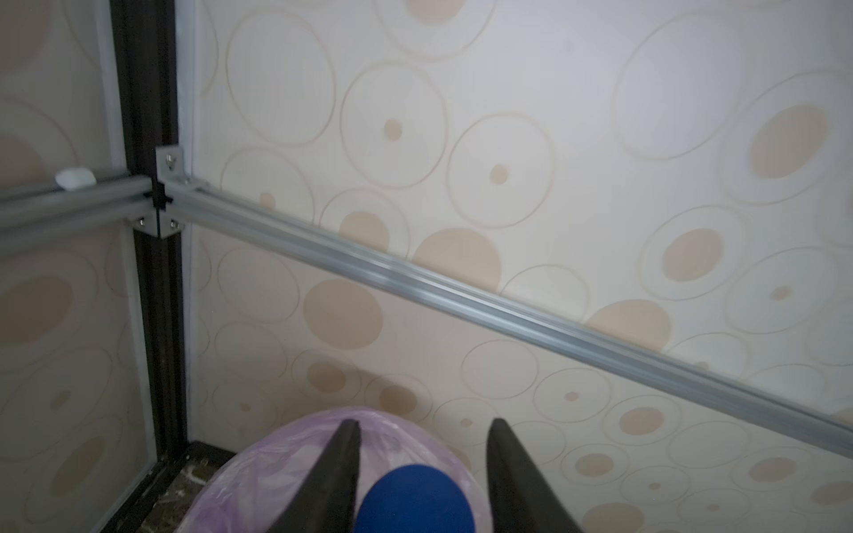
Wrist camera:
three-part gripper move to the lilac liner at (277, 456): Left: 13.3 centimetres, down: 18.3 centimetres, forward: 11.3 centimetres.
